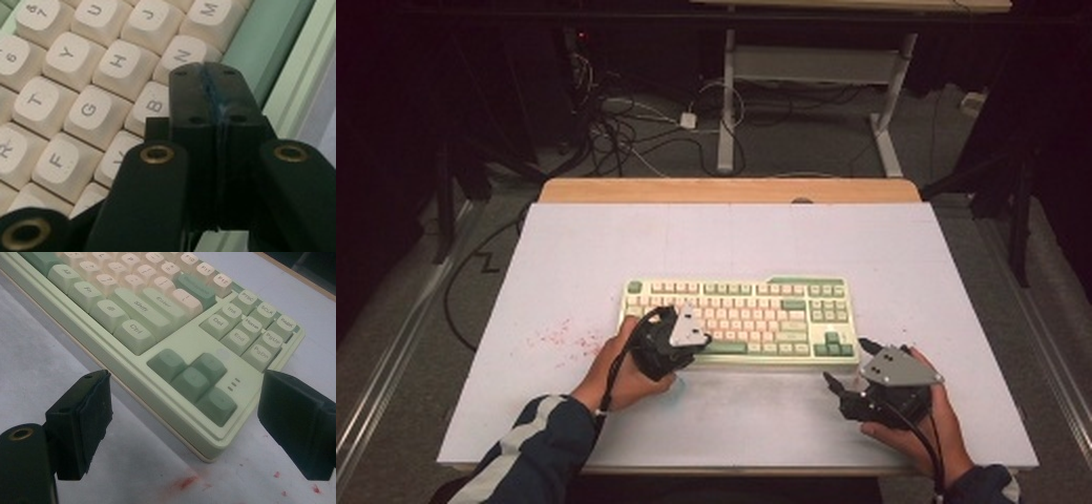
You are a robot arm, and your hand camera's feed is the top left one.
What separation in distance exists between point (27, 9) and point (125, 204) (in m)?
0.10

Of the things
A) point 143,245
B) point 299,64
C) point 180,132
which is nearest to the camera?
point 143,245

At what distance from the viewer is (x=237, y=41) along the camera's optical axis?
4.91 inches

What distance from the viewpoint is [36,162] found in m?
0.13

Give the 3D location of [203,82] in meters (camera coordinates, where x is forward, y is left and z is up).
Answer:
(0.100, -0.009, 0.011)

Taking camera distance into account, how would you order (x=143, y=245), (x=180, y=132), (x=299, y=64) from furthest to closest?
(x=299, y=64)
(x=180, y=132)
(x=143, y=245)

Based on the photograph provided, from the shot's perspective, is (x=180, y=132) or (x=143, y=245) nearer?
(x=143, y=245)

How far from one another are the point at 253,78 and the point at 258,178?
0.05 meters

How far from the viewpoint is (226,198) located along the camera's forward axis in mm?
87

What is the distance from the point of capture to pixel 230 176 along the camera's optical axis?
85 mm

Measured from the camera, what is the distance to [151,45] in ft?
0.43

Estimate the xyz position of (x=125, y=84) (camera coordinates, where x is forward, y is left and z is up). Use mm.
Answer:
(126, 14, 14)

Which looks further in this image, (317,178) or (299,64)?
(299,64)

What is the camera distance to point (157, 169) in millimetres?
73

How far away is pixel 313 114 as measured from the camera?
0.13 m

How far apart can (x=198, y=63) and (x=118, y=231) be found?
7.4 cm

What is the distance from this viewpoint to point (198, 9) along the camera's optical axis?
0.13 m

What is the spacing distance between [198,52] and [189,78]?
24mm

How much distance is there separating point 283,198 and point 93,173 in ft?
0.23

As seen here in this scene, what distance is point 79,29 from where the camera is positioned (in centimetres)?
13.8

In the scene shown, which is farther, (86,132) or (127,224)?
(86,132)

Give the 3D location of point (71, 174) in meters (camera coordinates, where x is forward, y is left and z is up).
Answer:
(0.118, 0.029, -0.015)
